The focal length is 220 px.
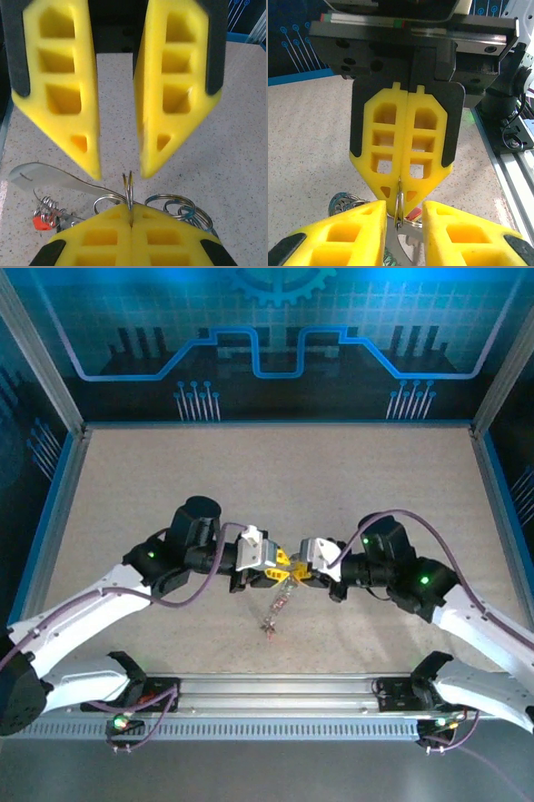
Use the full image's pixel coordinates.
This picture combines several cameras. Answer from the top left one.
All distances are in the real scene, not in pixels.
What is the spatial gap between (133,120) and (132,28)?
306 millimetres

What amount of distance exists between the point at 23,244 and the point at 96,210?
0.320ft

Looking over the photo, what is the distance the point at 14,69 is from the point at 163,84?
4.6cm

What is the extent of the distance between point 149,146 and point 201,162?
340 mm

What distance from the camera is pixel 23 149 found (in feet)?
1.095

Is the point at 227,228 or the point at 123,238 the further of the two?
the point at 227,228

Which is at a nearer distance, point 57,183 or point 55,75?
point 55,75

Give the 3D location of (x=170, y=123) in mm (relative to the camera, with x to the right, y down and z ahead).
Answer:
(13, -3, 72)

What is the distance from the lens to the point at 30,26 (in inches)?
2.54

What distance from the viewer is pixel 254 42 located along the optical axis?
781 millimetres

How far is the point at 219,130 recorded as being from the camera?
448 mm

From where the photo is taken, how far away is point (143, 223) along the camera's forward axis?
0.238ft

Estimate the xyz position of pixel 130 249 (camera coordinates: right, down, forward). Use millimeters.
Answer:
(-1, 32, 58)

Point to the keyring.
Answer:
(128, 185)

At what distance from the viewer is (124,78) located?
1.600 feet

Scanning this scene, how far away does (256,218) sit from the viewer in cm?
34.4

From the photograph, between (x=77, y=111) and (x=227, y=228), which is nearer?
(x=77, y=111)

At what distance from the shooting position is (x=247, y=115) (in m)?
0.496
